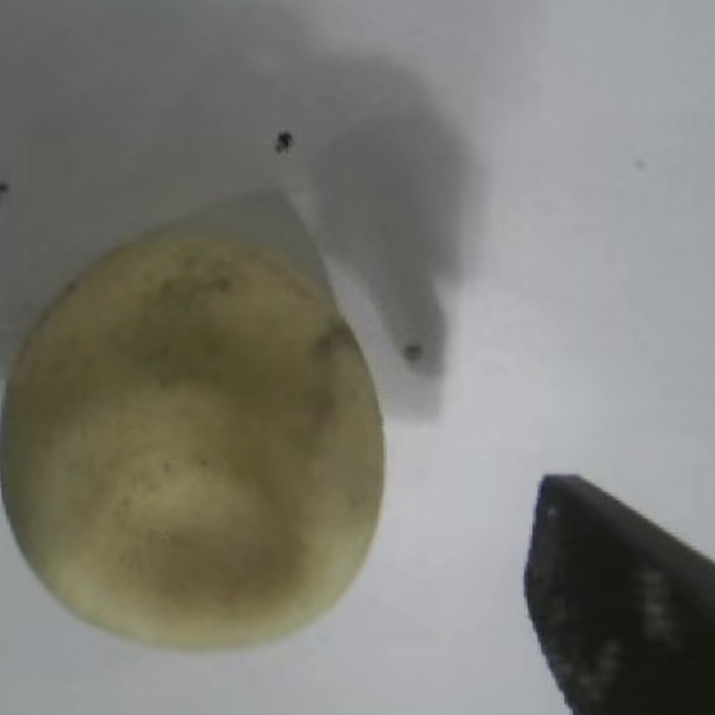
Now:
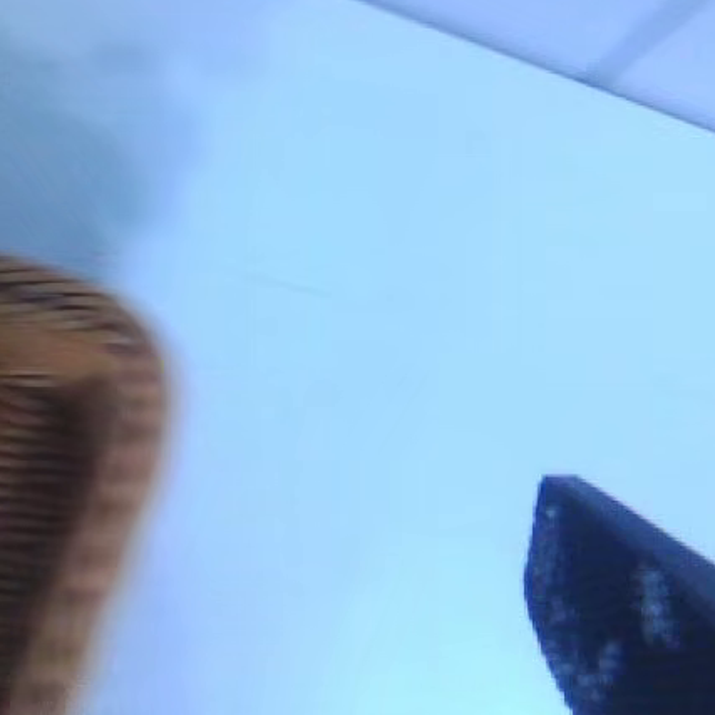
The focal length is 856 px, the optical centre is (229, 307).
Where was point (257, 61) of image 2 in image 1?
out of view
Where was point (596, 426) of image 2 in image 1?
out of view
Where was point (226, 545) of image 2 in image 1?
out of view
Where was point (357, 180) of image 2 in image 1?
out of view
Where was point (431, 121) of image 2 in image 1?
out of view
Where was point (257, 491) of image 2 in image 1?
out of view
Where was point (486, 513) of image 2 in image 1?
out of view
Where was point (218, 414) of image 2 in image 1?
out of view
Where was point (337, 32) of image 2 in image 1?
out of view
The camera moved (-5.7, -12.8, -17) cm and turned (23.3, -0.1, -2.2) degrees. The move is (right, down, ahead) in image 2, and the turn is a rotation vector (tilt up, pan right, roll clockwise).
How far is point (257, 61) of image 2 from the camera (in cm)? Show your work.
In image 1: out of view, so can't triangulate
Estimated depth ~ 33.7 cm
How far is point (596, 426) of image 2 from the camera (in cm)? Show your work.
In image 1: out of view, so can't triangulate
Estimated depth ~ 31.6 cm
